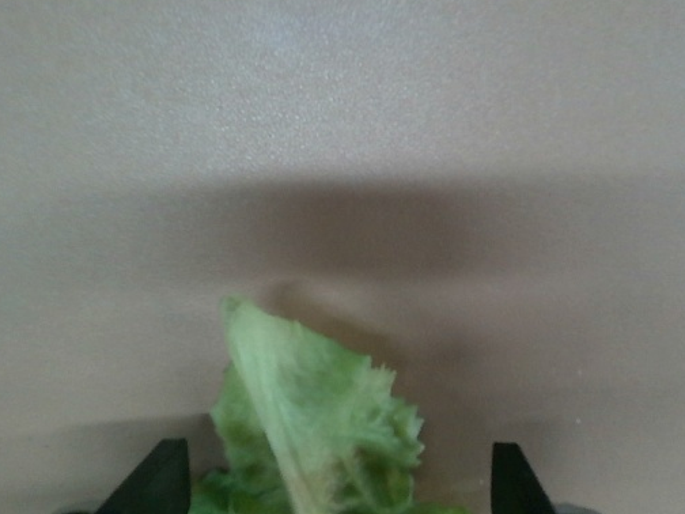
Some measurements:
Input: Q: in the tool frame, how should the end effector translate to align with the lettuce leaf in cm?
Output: 0.7 left, 0.7 down
